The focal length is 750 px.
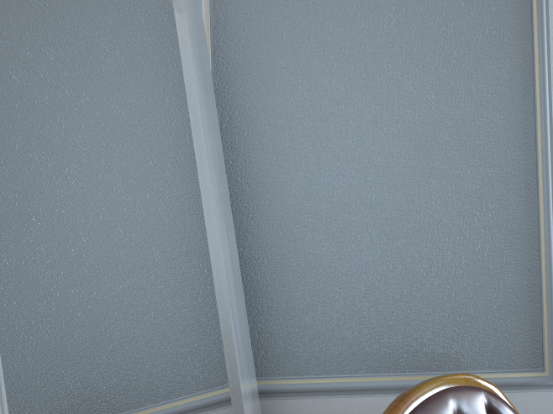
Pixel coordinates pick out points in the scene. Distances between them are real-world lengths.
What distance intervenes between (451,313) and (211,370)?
728 mm

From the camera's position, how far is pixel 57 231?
1.89 feet

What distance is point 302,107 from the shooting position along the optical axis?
5.59 feet

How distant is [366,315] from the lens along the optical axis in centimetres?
173

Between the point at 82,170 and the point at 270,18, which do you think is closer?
the point at 82,170

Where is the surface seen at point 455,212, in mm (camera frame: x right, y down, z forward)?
(413, 12, 1706)

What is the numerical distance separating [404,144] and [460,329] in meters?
0.44

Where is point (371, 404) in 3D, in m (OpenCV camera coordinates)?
(0.22, 0.45, 1.74)

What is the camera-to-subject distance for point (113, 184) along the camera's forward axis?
753 mm

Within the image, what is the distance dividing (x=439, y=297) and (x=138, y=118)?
3.36 ft

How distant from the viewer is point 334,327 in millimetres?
1733

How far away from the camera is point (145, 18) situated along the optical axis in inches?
41.1

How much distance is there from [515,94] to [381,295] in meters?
0.56

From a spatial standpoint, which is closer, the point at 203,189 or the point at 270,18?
the point at 203,189

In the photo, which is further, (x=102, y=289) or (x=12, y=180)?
(x=102, y=289)

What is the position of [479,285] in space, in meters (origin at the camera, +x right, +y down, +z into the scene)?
(0.47, 0.18, 1.71)

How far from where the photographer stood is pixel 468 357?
172cm

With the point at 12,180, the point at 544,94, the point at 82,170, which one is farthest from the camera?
the point at 544,94

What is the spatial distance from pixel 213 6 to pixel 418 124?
55 cm

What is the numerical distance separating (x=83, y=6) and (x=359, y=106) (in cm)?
104

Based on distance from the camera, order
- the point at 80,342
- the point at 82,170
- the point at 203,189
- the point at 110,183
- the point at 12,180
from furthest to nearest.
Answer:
the point at 203,189 → the point at 110,183 → the point at 82,170 → the point at 80,342 → the point at 12,180

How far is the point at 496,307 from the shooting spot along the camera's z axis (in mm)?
1715

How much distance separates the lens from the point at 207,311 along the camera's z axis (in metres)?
1.23
